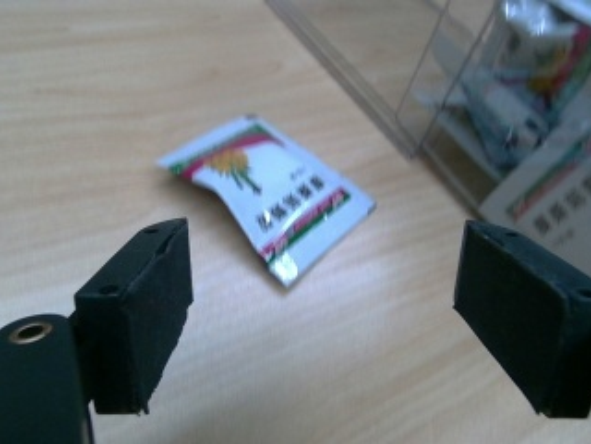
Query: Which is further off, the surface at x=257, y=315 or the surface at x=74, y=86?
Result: the surface at x=74, y=86
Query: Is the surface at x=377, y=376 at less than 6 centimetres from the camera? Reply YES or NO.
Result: NO
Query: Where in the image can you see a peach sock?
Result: no peach sock in this image
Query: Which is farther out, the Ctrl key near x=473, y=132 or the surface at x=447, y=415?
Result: no Ctrl key in view
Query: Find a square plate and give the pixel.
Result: square plate not visible
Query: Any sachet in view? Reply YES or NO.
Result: YES
